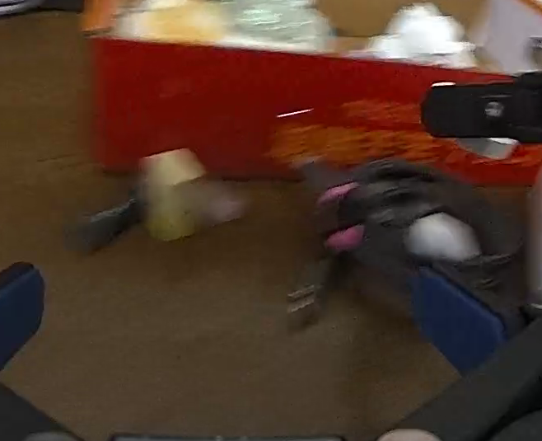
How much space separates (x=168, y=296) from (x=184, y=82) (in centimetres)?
9.5

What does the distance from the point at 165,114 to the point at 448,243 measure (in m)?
0.139

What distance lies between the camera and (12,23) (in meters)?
0.416

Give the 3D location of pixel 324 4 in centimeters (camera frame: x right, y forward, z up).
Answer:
(4.5, 47.7, 17.4)

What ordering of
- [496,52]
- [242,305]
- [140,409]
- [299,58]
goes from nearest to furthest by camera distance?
[140,409], [242,305], [299,58], [496,52]

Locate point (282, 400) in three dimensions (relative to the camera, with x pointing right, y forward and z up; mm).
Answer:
(4, 203, -61)

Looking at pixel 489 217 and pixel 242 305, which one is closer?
pixel 242 305

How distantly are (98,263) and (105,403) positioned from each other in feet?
0.224

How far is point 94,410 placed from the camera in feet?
0.607

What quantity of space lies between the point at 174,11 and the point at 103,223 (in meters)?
0.134

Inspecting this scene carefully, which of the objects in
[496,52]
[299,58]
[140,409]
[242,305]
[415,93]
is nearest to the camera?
[140,409]

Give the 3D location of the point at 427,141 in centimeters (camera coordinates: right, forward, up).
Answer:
(8.1, 30.6, 3.9)

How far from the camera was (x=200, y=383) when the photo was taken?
0.665 ft

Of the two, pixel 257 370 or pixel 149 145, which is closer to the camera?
pixel 257 370

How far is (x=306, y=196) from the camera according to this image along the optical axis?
0.300 meters

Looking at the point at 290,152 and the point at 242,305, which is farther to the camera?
the point at 290,152

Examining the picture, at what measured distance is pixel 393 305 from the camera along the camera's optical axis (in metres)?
0.247

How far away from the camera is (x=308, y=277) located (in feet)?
0.835

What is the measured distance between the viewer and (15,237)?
0.240 metres

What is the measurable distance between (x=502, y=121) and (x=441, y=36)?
31.6 centimetres

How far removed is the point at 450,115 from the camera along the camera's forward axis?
0.179 metres

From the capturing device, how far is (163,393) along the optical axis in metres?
0.197

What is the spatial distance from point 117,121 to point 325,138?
100 millimetres
